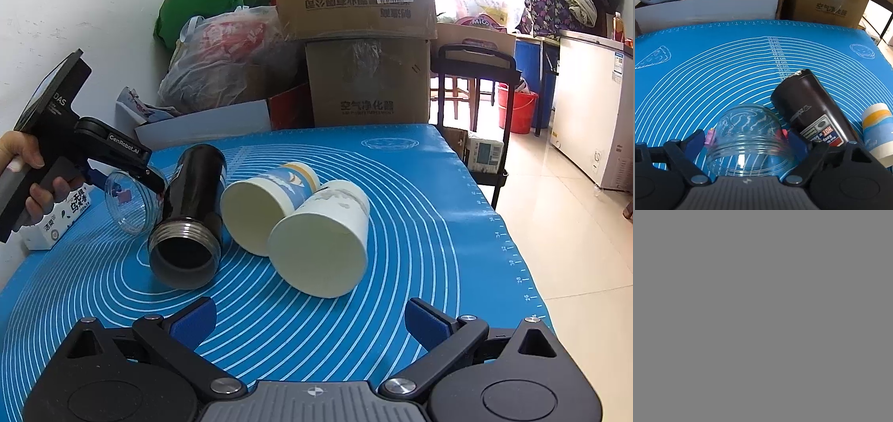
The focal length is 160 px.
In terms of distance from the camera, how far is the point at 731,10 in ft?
0.995

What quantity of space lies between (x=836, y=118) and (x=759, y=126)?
0.261ft

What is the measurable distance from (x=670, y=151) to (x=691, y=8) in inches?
12.92

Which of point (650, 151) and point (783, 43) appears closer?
point (650, 151)

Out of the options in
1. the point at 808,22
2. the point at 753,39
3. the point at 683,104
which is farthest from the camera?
the point at 808,22

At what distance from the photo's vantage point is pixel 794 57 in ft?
0.936

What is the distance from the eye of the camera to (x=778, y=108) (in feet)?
0.569

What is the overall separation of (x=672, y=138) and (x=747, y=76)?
14.7 cm

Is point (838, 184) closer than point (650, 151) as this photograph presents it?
Yes

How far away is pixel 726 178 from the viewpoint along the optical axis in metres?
0.061

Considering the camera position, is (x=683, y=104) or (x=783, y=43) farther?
(x=783, y=43)

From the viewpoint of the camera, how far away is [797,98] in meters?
0.162

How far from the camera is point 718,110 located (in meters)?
0.215

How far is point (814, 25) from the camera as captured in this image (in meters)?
0.358

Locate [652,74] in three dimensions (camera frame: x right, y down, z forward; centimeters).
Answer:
(-19.6, -5.2, 23.0)

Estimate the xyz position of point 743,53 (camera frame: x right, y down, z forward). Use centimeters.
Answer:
(-3.7, -9.2, 27.5)

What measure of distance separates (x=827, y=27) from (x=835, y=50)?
3.63 inches

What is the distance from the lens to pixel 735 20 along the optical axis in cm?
32.6

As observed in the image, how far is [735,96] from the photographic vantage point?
22.8cm

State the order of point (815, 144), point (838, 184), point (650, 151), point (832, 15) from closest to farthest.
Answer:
point (838, 184) → point (650, 151) → point (815, 144) → point (832, 15)

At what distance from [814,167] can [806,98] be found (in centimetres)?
9.7

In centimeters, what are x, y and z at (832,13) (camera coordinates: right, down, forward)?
(21.4, -26.8, 39.1)

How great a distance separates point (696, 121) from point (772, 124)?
0.377 feet
